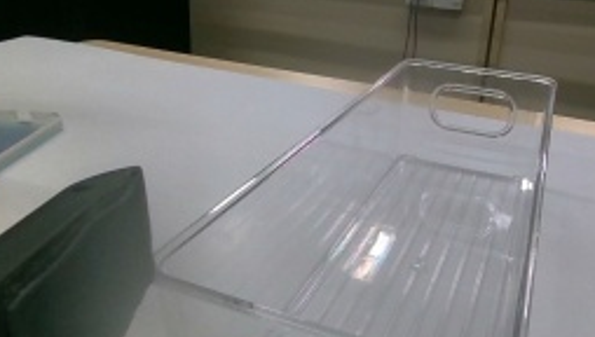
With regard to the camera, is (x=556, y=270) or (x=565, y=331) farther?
(x=556, y=270)

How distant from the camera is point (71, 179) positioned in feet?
1.138

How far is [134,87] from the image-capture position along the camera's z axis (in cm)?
51.4

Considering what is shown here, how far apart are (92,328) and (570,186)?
0.327 meters

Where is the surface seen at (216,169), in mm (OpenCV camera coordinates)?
(-54, 0, 357)

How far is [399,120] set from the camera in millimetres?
348

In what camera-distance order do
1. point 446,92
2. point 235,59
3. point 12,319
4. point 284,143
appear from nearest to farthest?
1. point 12,319
2. point 446,92
3. point 284,143
4. point 235,59

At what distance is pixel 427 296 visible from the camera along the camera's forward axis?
236 millimetres

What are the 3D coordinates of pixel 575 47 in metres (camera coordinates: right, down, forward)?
(0.786, -0.341, 1.351)

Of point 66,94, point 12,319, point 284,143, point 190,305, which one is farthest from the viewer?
point 66,94

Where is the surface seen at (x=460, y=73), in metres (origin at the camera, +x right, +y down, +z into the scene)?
(0.107, -0.062, 0.322)

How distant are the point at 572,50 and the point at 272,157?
1.310m

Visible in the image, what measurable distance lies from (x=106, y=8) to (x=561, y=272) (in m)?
1.547

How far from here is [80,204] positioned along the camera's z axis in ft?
0.247

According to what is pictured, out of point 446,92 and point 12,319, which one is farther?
point 446,92

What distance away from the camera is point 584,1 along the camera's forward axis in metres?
1.291

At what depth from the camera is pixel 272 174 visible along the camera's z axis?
0.636ft

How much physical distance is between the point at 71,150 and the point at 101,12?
4.305 ft

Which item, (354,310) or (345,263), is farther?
(345,263)

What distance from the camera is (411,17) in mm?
1492

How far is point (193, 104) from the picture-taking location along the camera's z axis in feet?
1.554

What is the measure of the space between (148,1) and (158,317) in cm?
138.7

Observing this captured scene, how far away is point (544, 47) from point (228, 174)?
133.2cm
